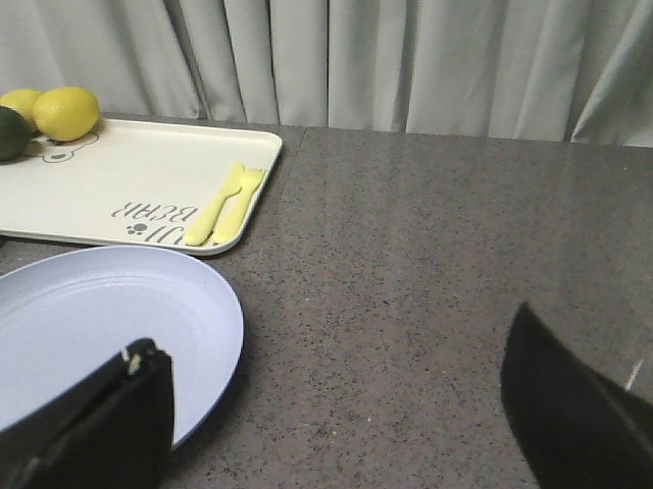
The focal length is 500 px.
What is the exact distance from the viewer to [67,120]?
0.64 m

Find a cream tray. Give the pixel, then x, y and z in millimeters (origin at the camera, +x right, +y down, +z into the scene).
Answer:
(123,187), at (-226, -51, 574)

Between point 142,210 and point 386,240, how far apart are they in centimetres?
26.0

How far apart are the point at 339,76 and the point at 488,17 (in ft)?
0.65

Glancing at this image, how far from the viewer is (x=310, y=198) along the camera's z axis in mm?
570

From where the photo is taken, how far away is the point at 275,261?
0.48 m

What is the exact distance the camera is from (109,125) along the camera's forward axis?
2.300ft

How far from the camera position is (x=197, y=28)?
2.173ft

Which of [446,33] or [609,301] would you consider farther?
[446,33]

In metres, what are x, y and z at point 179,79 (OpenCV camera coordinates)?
(-0.203, -0.215, 0.710)

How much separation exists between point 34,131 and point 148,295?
0.40 metres

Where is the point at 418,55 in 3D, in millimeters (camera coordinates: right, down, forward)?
(124, -231, 657)

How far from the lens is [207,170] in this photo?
0.61 meters

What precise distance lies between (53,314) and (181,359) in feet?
0.40

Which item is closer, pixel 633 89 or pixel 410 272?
pixel 410 272

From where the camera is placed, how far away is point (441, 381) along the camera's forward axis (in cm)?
36.7

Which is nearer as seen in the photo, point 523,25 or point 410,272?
point 410,272

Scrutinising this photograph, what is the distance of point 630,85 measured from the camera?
662 millimetres
